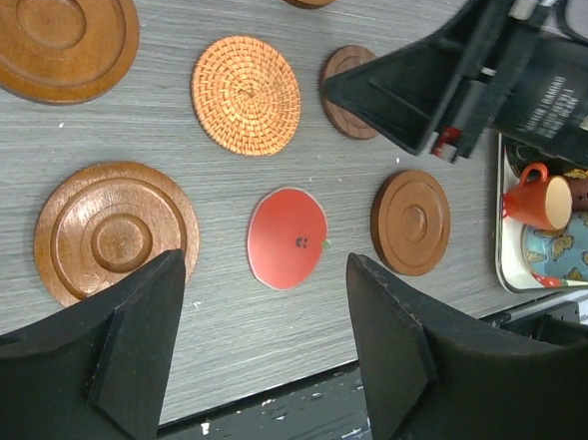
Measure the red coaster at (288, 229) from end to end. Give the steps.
Real size: about 8.9 cm
Endpoints: (269, 287), (302, 189)
Size in the image = sqrt((302 - 269)^2 + (287 - 189)^2) = 103 px
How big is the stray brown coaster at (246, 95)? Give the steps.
Real size: about 9.6 cm
Endpoints: (246, 36), (246, 155)
Size in the image = 155 - 36 = 119 px
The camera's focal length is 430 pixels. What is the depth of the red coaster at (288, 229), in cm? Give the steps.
Distance = focal length * real size / size in the image = 430 * 8.9 / 103 = 37.2 cm
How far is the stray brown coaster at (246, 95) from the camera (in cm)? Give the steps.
Distance = focal length * real size / size in the image = 430 * 9.6 / 119 = 34.7 cm
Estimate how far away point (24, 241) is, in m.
0.270
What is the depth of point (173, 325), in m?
0.130
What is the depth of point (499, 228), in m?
0.518
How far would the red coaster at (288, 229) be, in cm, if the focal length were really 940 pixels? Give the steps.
Distance = focal length * real size / size in the image = 940 * 8.9 / 103 = 81.2 cm
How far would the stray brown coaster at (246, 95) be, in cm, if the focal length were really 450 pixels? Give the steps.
Distance = focal length * real size / size in the image = 450 * 9.6 / 119 = 36.3 cm
